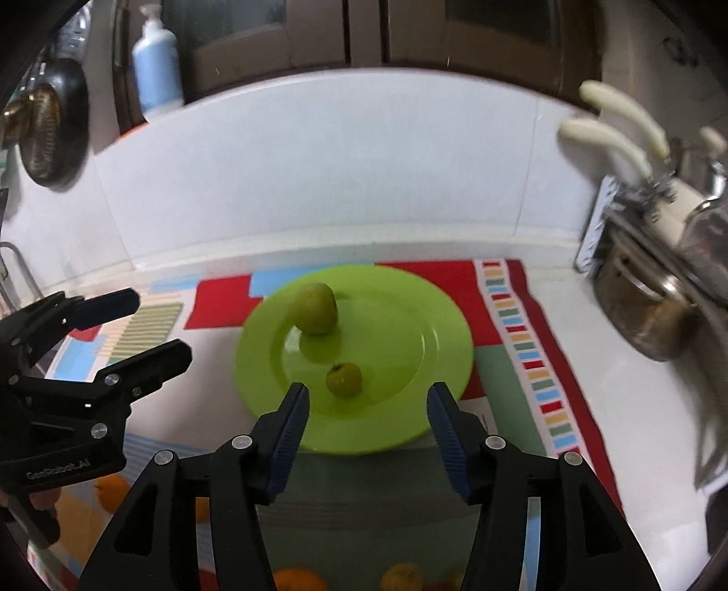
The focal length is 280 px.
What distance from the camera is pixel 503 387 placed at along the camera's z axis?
228 millimetres

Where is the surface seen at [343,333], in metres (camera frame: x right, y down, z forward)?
(-0.024, 0.021, 0.277)

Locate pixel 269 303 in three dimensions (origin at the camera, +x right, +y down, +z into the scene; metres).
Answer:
(-0.108, -0.010, 0.295)

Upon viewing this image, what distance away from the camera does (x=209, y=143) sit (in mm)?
240

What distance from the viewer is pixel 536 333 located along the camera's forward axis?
0.890 feet

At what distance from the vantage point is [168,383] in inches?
9.32

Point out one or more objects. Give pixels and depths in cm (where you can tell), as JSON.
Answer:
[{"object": "larger green fruit", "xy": [315, 308], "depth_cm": 24.9}, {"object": "lime-green plate", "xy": [437, 328], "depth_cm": 26.5}, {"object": "blue pump bottle", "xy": [157, 68]}, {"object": "smaller green fruit", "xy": [345, 378], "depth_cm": 21.0}, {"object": "colourful patterned mat", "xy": [523, 318], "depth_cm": 28.8}]

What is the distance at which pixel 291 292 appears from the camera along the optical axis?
1.007ft

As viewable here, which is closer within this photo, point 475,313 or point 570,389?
point 570,389

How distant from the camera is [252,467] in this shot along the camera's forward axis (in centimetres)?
6.3

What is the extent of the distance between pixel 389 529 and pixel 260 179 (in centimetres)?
35.9

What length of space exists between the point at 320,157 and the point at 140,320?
0.333 m

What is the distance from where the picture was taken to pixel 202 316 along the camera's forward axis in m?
0.308

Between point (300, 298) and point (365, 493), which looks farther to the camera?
point (300, 298)

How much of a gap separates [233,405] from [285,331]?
0.092 meters

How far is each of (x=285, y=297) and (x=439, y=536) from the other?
0.894 feet

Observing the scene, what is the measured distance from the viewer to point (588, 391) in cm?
21.3

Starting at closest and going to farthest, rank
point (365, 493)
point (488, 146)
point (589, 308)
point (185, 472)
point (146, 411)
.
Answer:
point (185, 472)
point (365, 493)
point (146, 411)
point (488, 146)
point (589, 308)
